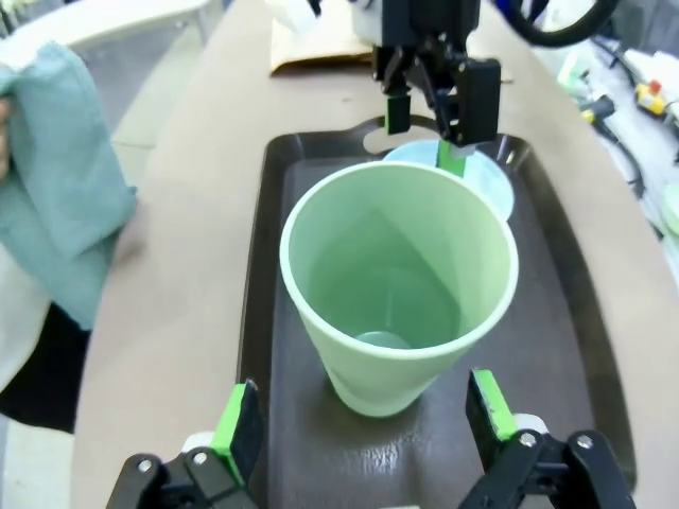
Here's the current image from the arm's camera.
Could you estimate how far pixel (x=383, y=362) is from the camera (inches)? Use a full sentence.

Looking through the camera, pixel (x=383, y=362) is about 4.9 inches away.

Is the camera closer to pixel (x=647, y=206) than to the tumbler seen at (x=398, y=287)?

No

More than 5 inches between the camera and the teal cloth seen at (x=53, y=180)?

Yes

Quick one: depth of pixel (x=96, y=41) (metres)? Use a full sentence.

In camera coordinates, pixel (x=96, y=41) has a depth of 0.777 metres.

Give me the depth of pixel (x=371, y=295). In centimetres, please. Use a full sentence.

The z-distance from the camera to pixel (x=371, y=295) is 24.2 centimetres.

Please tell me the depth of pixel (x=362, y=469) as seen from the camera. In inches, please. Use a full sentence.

Looking through the camera, pixel (x=362, y=469) is about 9.2 inches away.

